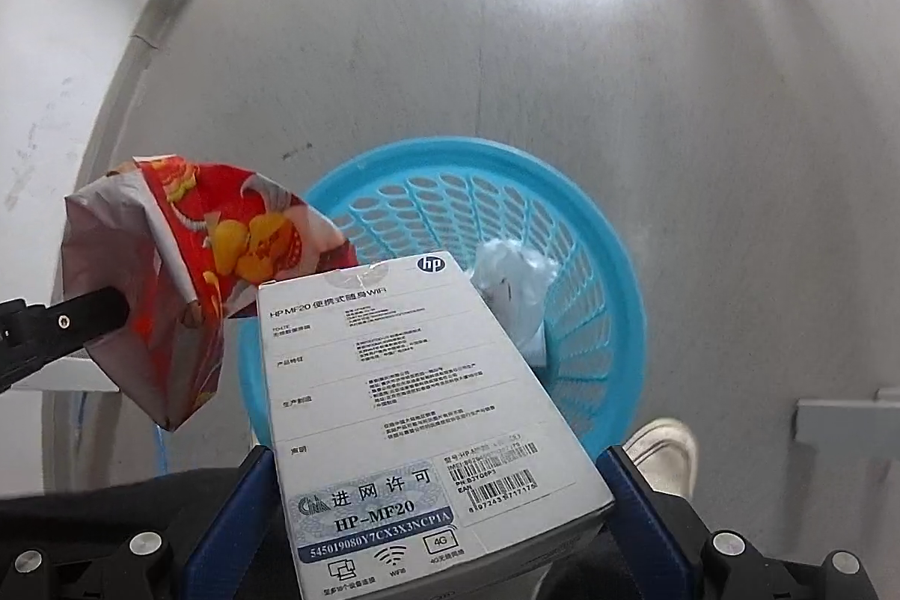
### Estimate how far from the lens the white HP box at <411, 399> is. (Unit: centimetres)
Approx. 12.6 centimetres

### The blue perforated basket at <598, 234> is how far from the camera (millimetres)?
Approx. 268 millimetres

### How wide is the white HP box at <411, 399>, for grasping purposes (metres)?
Approx. 0.076 metres

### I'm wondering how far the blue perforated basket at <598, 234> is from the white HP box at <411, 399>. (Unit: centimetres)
Approx. 19.5 centimetres

